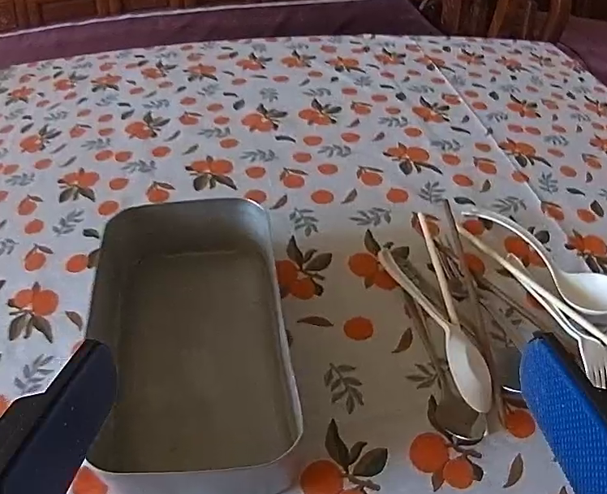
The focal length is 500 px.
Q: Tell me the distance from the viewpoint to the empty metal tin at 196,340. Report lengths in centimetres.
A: approx. 34.1 cm
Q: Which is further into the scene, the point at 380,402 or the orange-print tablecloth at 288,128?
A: the orange-print tablecloth at 288,128
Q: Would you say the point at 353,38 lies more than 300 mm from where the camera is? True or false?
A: true
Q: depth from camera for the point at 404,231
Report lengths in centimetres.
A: approx. 42.8 cm
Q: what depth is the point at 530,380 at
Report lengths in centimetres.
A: approx. 10.9 cm
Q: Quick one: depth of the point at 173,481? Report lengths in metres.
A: approx. 0.226 m
